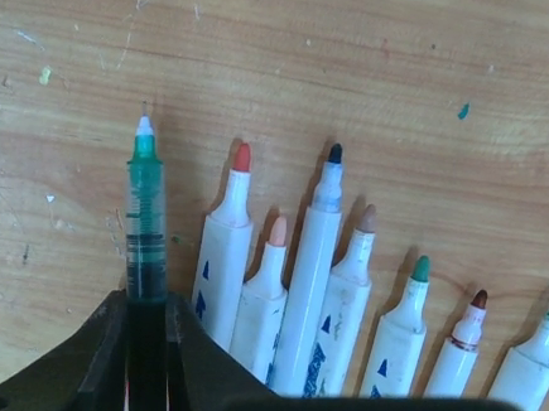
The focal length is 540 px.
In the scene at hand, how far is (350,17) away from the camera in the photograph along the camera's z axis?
14.1 centimetres

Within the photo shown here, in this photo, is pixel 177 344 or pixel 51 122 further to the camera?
pixel 51 122

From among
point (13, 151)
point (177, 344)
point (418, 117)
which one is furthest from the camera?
point (418, 117)

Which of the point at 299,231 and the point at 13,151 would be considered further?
the point at 299,231

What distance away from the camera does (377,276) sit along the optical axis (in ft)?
0.523

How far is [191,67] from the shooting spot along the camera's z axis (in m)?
0.135

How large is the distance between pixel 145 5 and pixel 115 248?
2.45 inches

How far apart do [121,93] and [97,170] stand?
0.021 metres

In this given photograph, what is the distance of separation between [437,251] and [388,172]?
2.8 centimetres

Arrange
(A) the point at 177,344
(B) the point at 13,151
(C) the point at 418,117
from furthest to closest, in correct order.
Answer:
1. (C) the point at 418,117
2. (B) the point at 13,151
3. (A) the point at 177,344

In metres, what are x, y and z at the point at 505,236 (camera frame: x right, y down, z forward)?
(0.063, 0.009, 0.164)

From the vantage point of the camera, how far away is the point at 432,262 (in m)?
0.162

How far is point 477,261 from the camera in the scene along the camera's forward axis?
0.164 metres

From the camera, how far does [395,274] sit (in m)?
0.160

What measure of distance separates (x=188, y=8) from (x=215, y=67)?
15 millimetres

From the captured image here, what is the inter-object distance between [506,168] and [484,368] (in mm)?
61

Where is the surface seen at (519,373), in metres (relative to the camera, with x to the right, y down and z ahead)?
(0.069, 0.049, 0.168)

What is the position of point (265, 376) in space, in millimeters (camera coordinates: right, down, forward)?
(-3, 49, 154)

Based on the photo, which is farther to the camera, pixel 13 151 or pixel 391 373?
pixel 391 373

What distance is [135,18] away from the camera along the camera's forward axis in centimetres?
13.0

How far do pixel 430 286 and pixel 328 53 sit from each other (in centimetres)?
7.2

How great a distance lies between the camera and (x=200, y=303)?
146mm

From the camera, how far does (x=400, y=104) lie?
0.149 m
